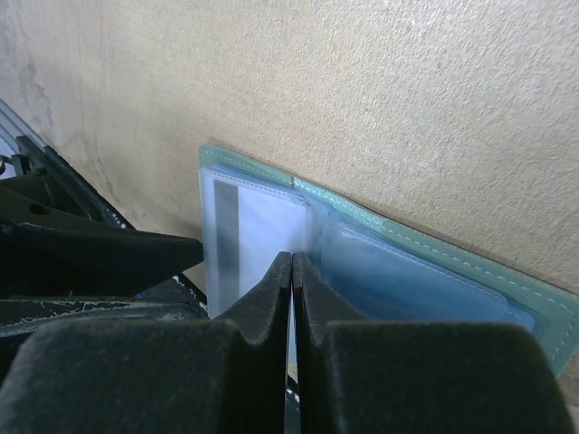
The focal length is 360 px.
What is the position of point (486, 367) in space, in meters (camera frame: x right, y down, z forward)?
(0.017, 0.013, 0.031)

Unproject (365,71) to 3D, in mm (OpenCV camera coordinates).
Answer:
(21, -46, 108)

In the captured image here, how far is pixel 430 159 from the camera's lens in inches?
4.07

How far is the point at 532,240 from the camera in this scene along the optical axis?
0.092 meters

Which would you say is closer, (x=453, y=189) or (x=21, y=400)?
(x=21, y=400)

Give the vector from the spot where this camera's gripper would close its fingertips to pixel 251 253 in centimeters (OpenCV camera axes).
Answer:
(-1.9, -0.1, 1.7)

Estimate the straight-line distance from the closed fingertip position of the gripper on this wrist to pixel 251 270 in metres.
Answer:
0.030

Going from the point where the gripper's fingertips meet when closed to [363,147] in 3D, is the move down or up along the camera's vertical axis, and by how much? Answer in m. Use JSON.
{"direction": "up", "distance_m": 0.040}

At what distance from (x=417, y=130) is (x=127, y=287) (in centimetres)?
16.4

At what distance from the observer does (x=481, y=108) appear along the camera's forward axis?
9.0cm

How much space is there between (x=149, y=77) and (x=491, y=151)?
174 mm

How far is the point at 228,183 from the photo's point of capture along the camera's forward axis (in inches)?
6.26

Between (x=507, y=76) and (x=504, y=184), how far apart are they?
0.088 ft

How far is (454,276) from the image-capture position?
10.8 cm

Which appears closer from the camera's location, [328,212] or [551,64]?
[551,64]

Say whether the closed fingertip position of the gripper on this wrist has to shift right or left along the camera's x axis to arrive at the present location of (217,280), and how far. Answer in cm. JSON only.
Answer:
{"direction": "left", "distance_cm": 3.9}

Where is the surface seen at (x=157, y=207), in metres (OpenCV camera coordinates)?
(-0.094, -0.010, 0.241)

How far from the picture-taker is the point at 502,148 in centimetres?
9.0

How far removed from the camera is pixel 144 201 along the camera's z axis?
0.831 feet

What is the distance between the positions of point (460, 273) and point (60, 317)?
0.144m

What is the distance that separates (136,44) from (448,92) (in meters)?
0.169

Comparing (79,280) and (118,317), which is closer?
(118,317)

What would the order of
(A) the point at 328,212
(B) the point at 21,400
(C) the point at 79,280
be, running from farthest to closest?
(C) the point at 79,280
(A) the point at 328,212
(B) the point at 21,400

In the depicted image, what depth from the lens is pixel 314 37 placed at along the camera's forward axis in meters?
0.115

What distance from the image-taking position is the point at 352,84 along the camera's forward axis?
4.40 inches

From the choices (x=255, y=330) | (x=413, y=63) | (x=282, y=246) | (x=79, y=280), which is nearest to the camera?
(x=255, y=330)

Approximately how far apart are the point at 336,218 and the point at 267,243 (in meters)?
0.040
